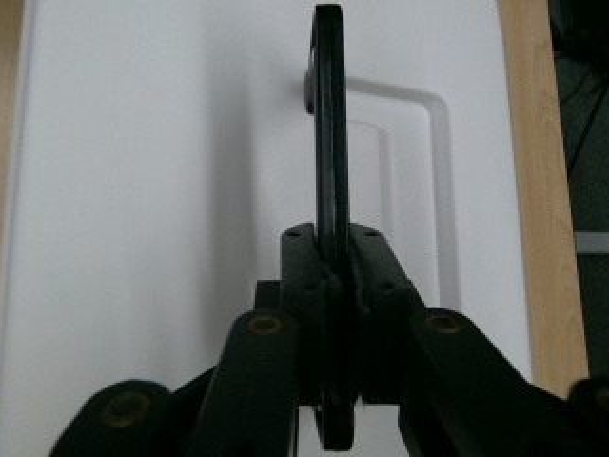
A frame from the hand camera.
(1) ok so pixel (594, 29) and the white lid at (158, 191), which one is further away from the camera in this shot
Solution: Pixel (594, 29).
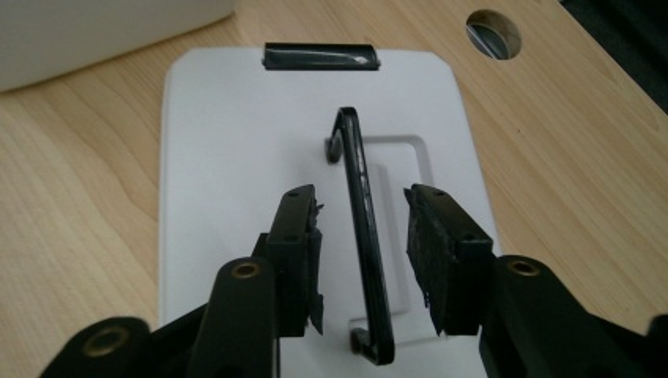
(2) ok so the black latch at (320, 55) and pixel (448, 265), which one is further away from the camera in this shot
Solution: The black latch at (320, 55).
